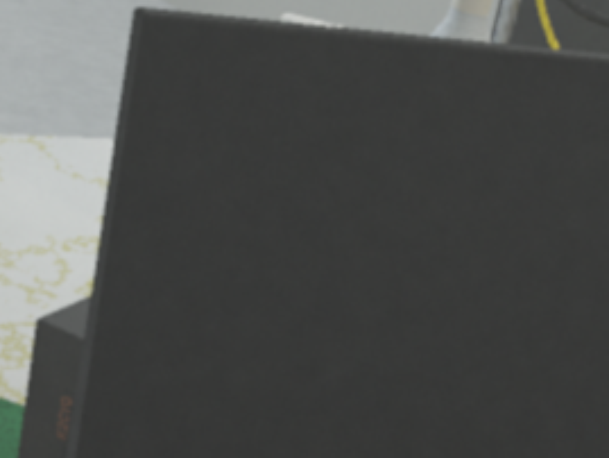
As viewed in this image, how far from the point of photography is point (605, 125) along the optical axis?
0.438 metres

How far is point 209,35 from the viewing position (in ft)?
1.231

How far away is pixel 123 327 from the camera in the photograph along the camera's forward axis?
0.403m

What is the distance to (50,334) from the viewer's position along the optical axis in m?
0.706
